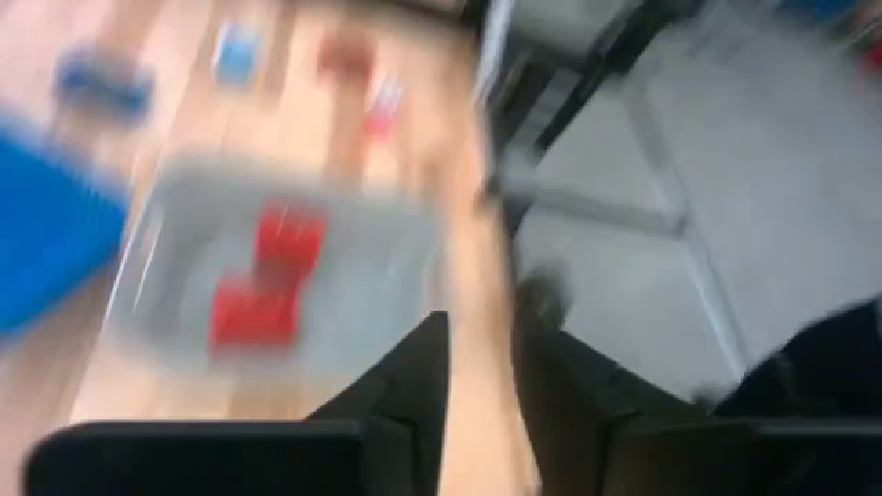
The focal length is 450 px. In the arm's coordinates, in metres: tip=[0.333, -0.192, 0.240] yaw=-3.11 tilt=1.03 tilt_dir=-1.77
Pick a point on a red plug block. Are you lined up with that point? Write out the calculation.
Red plug block: pixel (252, 310)
Spot straight below the gripper: (330, 488)
Error right in the picture ≈ -0.073 m
Error up in the picture ≈ 0.100 m
Picture right, in the arm's axes = (cos(yaw), sin(yaw)) = (cos(-3.11), sin(-3.11)) = (-1.000, -0.032)
Picture up, in the arm's axes = (-sin(yaw), cos(yaw)) = (0.032, -1.000)
Move = error right × picture right + error up × picture up = -0.073 × (-1.000, -0.032) + 0.100 × (0.032, -1.000) = (0.076, -0.098) m
Target = tip + move = (0.333, -0.192) + (0.076, -0.098) = (0.409, -0.290) m
Length of the move = √(0.076² + (-0.098)²) = 0.124 m
Lined up (within 0.02 m)? 0.124 ≥ 0.02, so no
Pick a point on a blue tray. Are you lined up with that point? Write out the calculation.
Blue tray: pixel (62, 211)
Spot straight below the gripper: (330, 488)
Error right in the picture ≈ -0.218 m
Error up in the picture ≈ 0.164 m
Picture right, in the arm's axes = (cos(yaw), sin(yaw)) = (cos(-3.11), sin(-3.11)) = (-1.000, -0.032)
Picture up, in the arm's axes = (-sin(yaw), cos(yaw)) = (0.032, -1.000)
Move = error right × picture right + error up × picture up = -0.218 × (-1.000, -0.032) + 0.164 × (0.032, -1.000) = (0.223, -0.157) m
Target = tip + move = (0.333, -0.192) + (0.223, -0.157) = (0.556, -0.349) m
Length of the move = √(0.223² + (-0.157)²) = 0.273 m
Lined up (within 0.02 m)? 0.273 ≥ 0.02, so no
